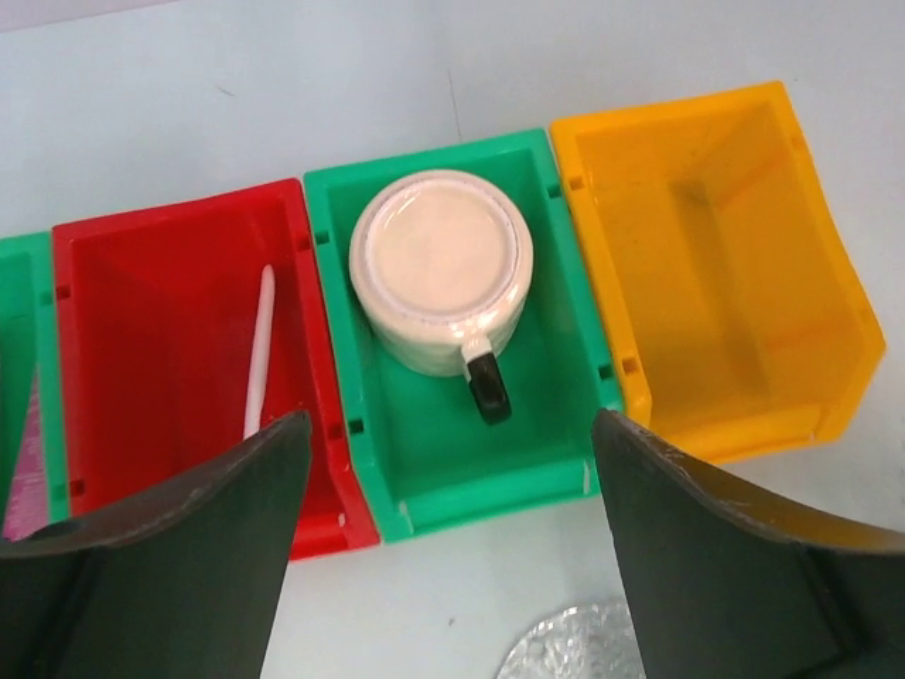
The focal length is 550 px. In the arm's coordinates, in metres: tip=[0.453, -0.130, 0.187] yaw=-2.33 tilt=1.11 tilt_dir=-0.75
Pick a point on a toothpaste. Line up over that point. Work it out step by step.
Toothpaste: at (30, 490)
Where the gripper would land: (459, 443)
Error right in the image ≈ -0.214 m
Error up in the image ≈ -0.026 m
Image right, in the arm's axes = (cos(yaw), sin(yaw)) = (cos(-2.33), sin(-2.33)) = (-0.688, -0.725)
Image up, in the arm's axes = (-sin(yaw), cos(yaw)) = (0.725, -0.688)
Move = error right × image right + error up × image up = -0.214 × (-0.688, -0.725) + (-0.026) × (0.725, -0.688) = (0.128, 0.173) m
Target = tip + move = (0.453, -0.130) + (0.128, 0.173) = (0.581, 0.043) m
Length of the move = √(0.128² + 0.173²) = 0.215 m
Already lined up (within 0.02 m)? 0.215 ≥ 0.02, so no
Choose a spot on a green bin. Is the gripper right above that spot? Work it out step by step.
Green bin: at (424, 453)
Where the gripper would land: (459, 443)
Error right in the image ≈ -0.019 m
Error up in the image ≈ -0.006 m
Image right, in the arm's axes = (cos(yaw), sin(yaw)) = (cos(-2.33), sin(-2.33)) = (-0.688, -0.725)
Image up, in the arm's axes = (-sin(yaw), cos(yaw)) = (0.725, -0.688)
Move = error right × image right + error up × image up = -0.019 × (-0.688, -0.725) + (-0.006) × (0.725, -0.688) = (0.009, 0.018) m
Target = tip + move = (0.453, -0.130) + (0.009, 0.018) = (0.462, -0.112) m
Length of the move = √(0.009² + 0.018²) = 0.02012 m
Lined up (within 0.02 m)? 0.02012 ≥ 0.02, so no
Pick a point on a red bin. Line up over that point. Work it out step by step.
Red bin: at (156, 283)
Where the gripper would land: (459, 443)
Error right in the image ≈ -0.177 m
Error up in the image ≈ 0.091 m
Image right, in the arm's axes = (cos(yaw), sin(yaw)) = (cos(-2.33), sin(-2.33)) = (-0.688, -0.725)
Image up, in the arm's axes = (-sin(yaw), cos(yaw)) = (0.725, -0.688)
Move = error right × image right + error up × image up = -0.177 × (-0.688, -0.725) + 0.091 × (0.725, -0.688) = (0.188, 0.066) m
Target = tip + move = (0.453, -0.130) + (0.188, 0.066) = (0.641, -0.064) m
Length of the move = √(0.188² + 0.066²) = 0.199 m
Already lined up (within 0.02 m)? 0.199 ≥ 0.02, so no
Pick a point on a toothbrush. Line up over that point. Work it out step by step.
Toothbrush: at (259, 354)
Where the gripper would land: (459, 443)
Error right in the image ≈ -0.109 m
Error up in the image ≈ 0.047 m
Image right, in the arm's axes = (cos(yaw), sin(yaw)) = (cos(-2.33), sin(-2.33)) = (-0.688, -0.725)
Image up, in the arm's axes = (-sin(yaw), cos(yaw)) = (0.725, -0.688)
Move = error right × image right + error up × image up = -0.109 × (-0.688, -0.725) + 0.047 × (0.725, -0.688) = (0.109, 0.047) m
Target = tip + move = (0.453, -0.130) + (0.109, 0.047) = (0.562, -0.083) m
Length of the move = √(0.109² + 0.047²) = 0.119 m
Already lined up (within 0.02 m)? 0.119 ≥ 0.02, so no
